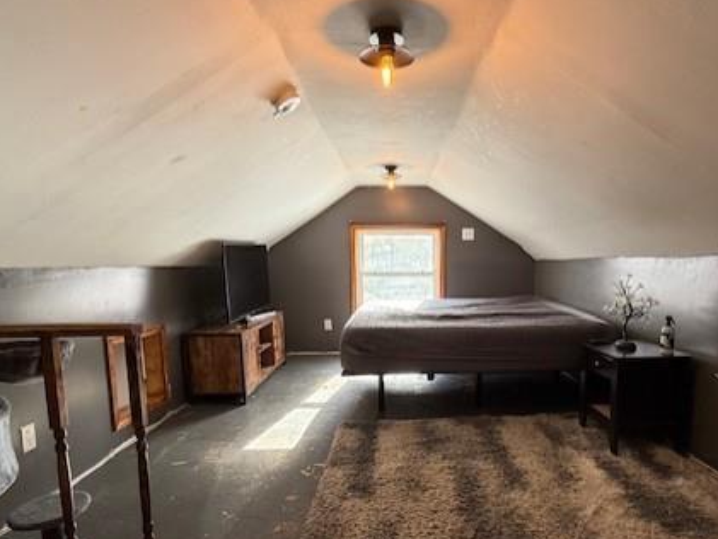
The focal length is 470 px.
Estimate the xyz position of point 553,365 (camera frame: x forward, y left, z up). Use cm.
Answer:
(305, -136, -67)

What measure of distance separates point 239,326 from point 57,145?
2.52 m

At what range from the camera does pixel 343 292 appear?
5611 millimetres

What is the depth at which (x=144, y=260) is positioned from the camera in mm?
3413

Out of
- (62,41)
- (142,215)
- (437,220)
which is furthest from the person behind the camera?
(437,220)

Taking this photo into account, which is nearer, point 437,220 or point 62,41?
point 62,41

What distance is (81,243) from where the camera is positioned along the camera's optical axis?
2549mm

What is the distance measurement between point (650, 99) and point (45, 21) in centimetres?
180

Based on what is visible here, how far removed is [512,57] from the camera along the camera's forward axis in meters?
1.99

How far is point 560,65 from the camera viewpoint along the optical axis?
1.80 meters

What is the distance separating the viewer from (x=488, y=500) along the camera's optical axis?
204 centimetres

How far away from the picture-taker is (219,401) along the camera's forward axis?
3.95m

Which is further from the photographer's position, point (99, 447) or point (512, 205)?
point (512, 205)

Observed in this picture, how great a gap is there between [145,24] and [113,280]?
205 centimetres

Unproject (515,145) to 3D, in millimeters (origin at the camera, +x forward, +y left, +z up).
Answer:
(2819, -967, 739)

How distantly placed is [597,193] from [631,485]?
160 centimetres

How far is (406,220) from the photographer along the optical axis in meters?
5.58

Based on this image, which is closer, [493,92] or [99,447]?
[493,92]

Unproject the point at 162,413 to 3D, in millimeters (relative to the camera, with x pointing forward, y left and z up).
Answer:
(3575, 1405, -1077)

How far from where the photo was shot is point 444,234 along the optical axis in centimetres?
555

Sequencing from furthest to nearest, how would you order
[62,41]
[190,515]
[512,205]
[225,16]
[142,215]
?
[512,205] → [142,215] → [190,515] → [225,16] → [62,41]

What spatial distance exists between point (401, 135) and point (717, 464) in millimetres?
2857

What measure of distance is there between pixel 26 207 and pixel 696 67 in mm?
2338
